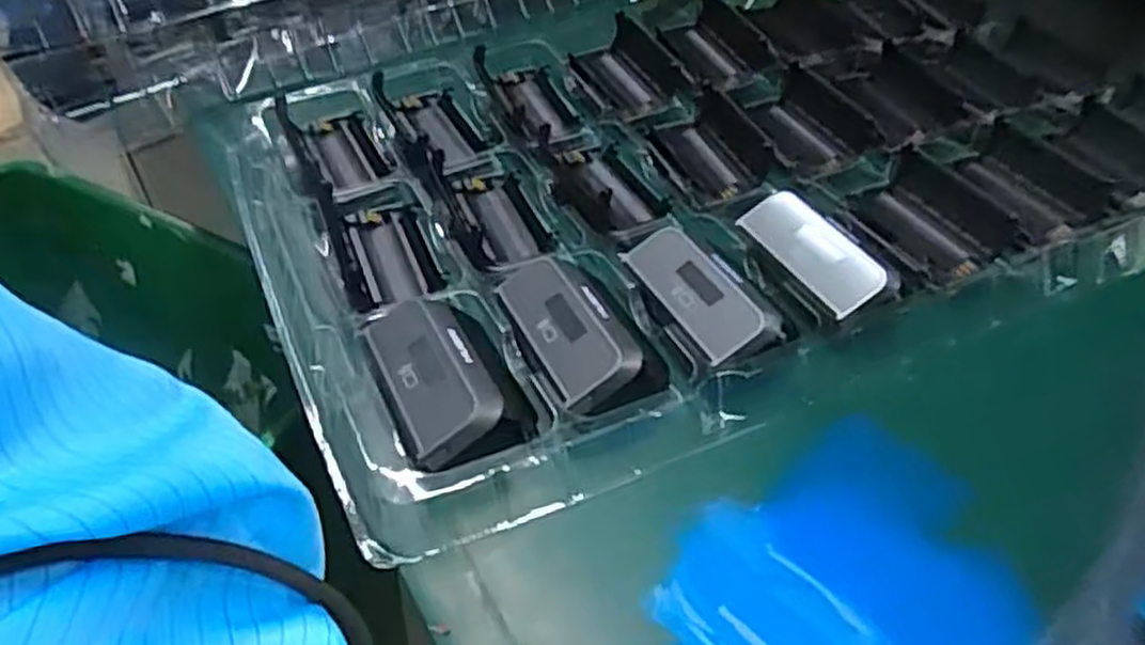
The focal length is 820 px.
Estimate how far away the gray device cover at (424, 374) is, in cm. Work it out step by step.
Opposite edges: (388, 310), (470, 446)
Physical span ≈ 6.0 cm
Span in pixels = √((470 - 388)² + (446 - 310)²) = 159 px
Depth = focal length × physical span / span in pixels = 820 × 6.0 / 159 = 30.9 cm
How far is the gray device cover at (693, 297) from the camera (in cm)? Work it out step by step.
Opposite edges: (655, 231), (753, 348)
Physical span ≈ 6.4 cm
Span in pixels = √((753 - 655)² + (348 - 231)²) = 153 px
Depth = focal length × physical span / span in pixels = 820 × 6.4 / 153 = 34.3 cm
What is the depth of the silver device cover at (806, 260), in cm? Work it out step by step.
Opposite edges: (760, 201), (868, 302)
Physical span ≈ 6.5 cm
Span in pixels = √((868 - 760)² + (302 - 201)²) = 148 px
Depth = focal length × physical span / span in pixels = 820 × 6.5 / 148 = 36.0 cm
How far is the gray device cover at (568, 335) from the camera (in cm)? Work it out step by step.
Opposite edges: (532, 260), (612, 394)
Physical span ≈ 6.2 cm
Span in pixels = √((612 - 532)² + (394 - 260)²) = 156 px
Depth = focal length × physical span / span in pixels = 820 × 6.2 / 156 = 32.6 cm
